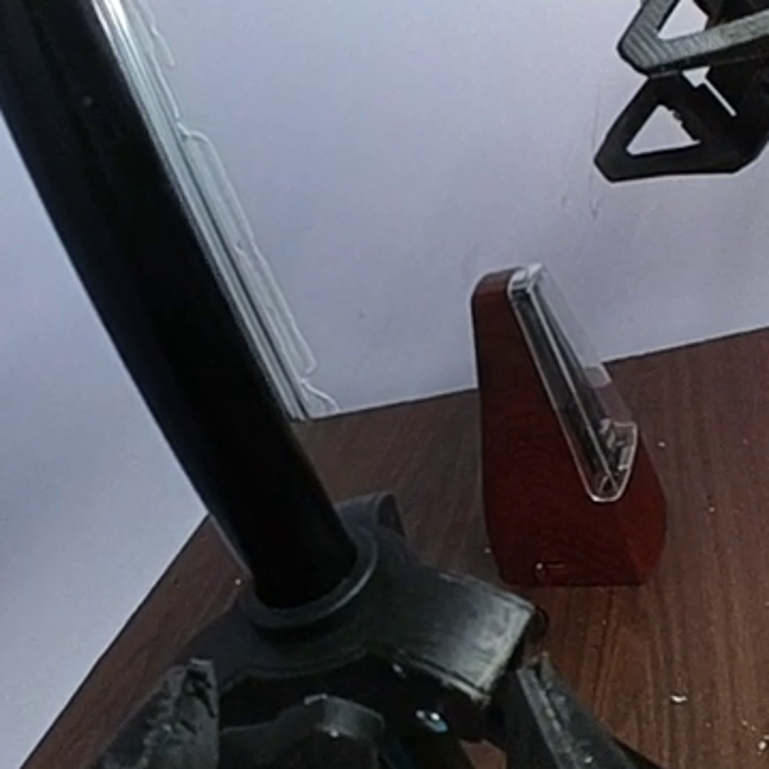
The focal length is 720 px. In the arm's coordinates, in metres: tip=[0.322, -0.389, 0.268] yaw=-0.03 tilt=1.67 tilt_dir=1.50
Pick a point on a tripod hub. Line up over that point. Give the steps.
Tripod hub: pixel (378, 622)
Spot straight below the gripper: (361, 702)
Offset right in the picture ≈ 0.003 m
Offset up in the picture ≈ 0.015 m
Picture right, in the arm's axes = (cos(yaw), sin(yaw)) = (cos(-0.03), sin(-0.03)) = (1.000, -0.030)
Picture up, in the arm's axes = (-sin(yaw), cos(yaw)) = (0.030, 1.000)
Move = offset right × picture right + offset up × picture up = 0.003 × (1.000, -0.030) + 0.015 × (0.030, 1.000) = (0.003, 0.015) m
New position = tip + move = (0.322, -0.389) + (0.003, 0.015) = (0.325, -0.374) m
Length of the move = √(0.003² + 0.015²) = 0.015 m
Lined up before moving (within 0.02 m)? 0.015 < 0.02, so yes
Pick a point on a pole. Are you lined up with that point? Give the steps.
Pole: pixel (110, 208)
Spot straight below the gripper: (361, 702)
Offset right in the picture ≈ -0.006 m
Offset up in the picture ≈ 0.020 m
Picture right, in the arm's axes = (cos(yaw), sin(yaw)) = (cos(-0.03), sin(-0.03)) = (1.000, -0.030)
Picture up, in the arm's axes = (-sin(yaw), cos(yaw)) = (0.030, 1.000)
Move = offset right × picture right + offset up × picture up = -0.006 × (1.000, -0.030) + 0.020 × (0.030, 1.000) = (-0.005, 0.020) m
New position = tip + move = (0.322, -0.389) + (-0.005, 0.020) = (0.317, -0.369) m
Length of the move = √((-0.005)² + 0.020²) = 0.021 m
Lined up (within 0.02 m)? 0.021 ≥ 0.02, so no
